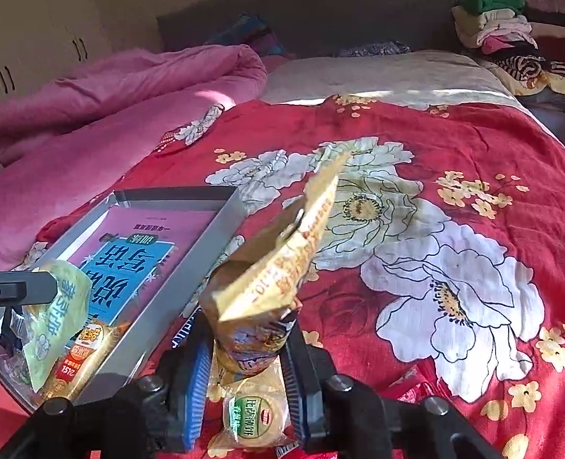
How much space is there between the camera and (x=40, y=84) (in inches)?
70.79

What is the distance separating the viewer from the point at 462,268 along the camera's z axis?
0.690 ft

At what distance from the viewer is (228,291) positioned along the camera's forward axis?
3.37 inches

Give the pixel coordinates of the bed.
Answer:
(512, 166)

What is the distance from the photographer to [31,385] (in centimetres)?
17.8

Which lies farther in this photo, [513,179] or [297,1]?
[297,1]

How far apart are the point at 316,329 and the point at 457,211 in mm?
176

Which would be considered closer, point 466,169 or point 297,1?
point 466,169

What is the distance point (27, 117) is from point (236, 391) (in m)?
0.936

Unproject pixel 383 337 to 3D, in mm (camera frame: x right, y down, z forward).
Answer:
(65, 68, 190)

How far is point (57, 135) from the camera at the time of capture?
738 mm

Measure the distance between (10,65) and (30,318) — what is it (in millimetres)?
2644

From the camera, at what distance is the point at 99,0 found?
6.890 feet

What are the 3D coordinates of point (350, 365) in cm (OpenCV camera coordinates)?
(4.4, 8.4, 18.5)

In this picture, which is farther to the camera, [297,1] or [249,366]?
[297,1]

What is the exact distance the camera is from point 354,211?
0.318 meters

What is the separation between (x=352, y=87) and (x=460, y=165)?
591 millimetres

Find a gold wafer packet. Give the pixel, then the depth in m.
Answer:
(278,259), 0.085 m

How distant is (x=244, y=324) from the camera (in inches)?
3.47
